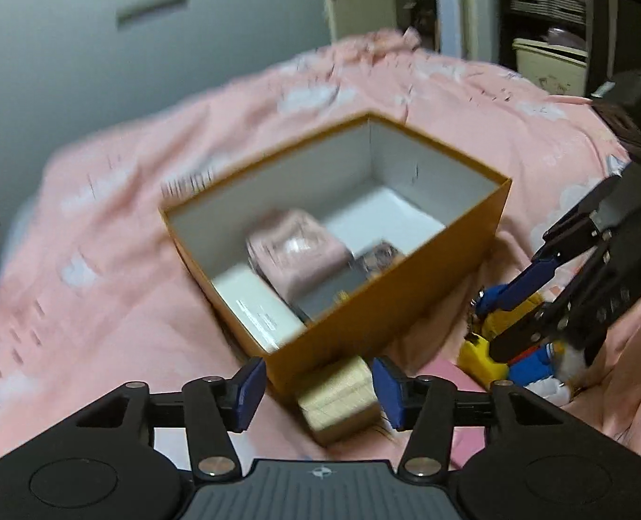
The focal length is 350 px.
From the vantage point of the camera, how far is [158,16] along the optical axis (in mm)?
1451

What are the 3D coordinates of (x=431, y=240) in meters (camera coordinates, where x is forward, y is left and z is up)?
(0.265, -0.086, 0.015)

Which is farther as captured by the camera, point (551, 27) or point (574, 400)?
point (551, 27)

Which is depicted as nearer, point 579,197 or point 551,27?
point 579,197

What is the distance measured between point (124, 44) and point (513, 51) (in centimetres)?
237.6

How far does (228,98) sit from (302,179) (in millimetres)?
430

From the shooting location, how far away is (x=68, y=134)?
146.2 centimetres

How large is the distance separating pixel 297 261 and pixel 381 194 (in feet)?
0.623

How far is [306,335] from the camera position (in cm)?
22.6

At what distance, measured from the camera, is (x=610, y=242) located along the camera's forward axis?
0.145 metres

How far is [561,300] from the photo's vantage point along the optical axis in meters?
0.155

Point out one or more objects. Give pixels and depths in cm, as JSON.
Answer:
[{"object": "small gold box", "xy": [343, 400], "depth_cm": 23.7}, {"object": "grey wall", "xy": [84, 60], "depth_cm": 132.4}, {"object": "doorway", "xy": [413, 3], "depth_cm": 375.2}, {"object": "open orange box", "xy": [404, 295], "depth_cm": 28.9}]

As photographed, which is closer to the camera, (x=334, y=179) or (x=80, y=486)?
(x=80, y=486)

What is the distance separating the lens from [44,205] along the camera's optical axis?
654 mm

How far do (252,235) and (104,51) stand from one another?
5.929ft

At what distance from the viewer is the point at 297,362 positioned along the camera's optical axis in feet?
0.787

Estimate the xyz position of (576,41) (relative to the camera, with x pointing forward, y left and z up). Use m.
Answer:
(1.316, -1.467, 1.302)

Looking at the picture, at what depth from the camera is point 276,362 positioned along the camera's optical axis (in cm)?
22.3
